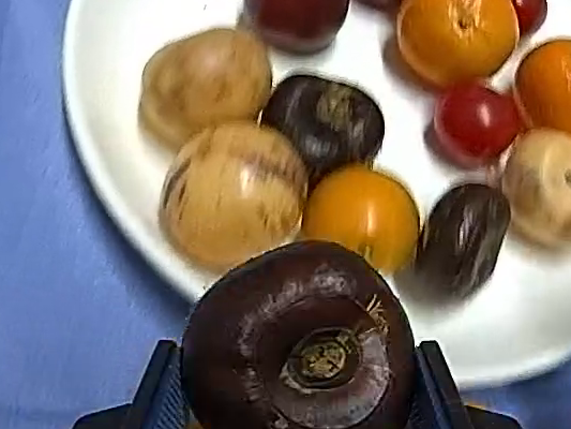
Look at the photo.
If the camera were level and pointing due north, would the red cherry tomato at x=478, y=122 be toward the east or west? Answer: east
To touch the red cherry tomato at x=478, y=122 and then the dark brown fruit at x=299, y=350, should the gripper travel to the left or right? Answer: left
